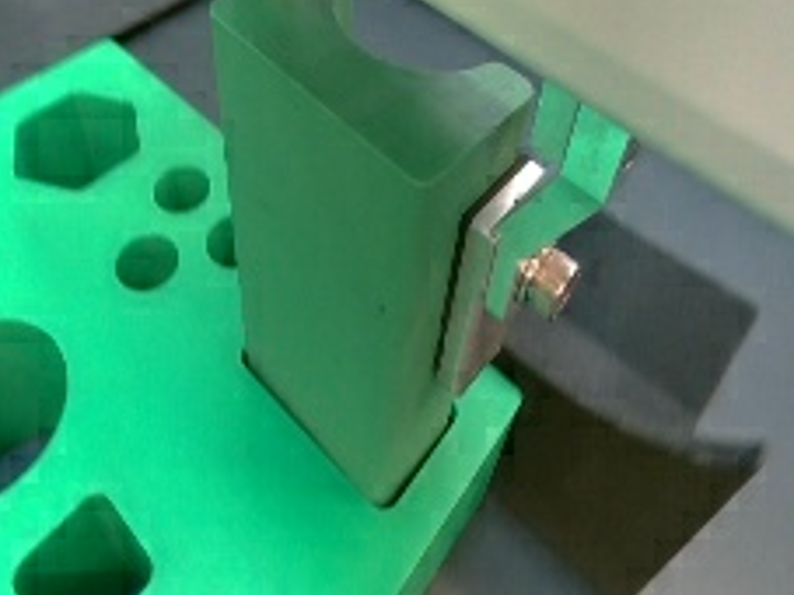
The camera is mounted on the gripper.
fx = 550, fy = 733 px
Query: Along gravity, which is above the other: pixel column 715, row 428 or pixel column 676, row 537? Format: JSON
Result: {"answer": "pixel column 676, row 537"}
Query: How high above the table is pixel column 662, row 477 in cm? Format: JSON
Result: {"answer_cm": 5.3}
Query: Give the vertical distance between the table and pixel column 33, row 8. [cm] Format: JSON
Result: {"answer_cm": 2.4}
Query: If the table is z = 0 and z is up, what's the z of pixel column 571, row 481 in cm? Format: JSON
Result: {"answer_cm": 3.1}
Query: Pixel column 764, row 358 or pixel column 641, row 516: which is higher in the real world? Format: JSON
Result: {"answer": "pixel column 641, row 516"}
